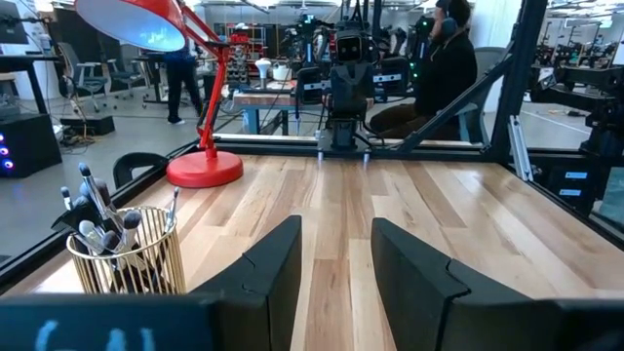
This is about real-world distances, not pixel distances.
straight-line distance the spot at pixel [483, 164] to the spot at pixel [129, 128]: 4606 mm
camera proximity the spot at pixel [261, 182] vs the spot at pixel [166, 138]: the spot at pixel [261, 182]
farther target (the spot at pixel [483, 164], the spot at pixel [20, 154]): the spot at pixel [20, 154]
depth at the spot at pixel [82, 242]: 228 mm
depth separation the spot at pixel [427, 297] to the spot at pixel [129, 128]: 4182 mm
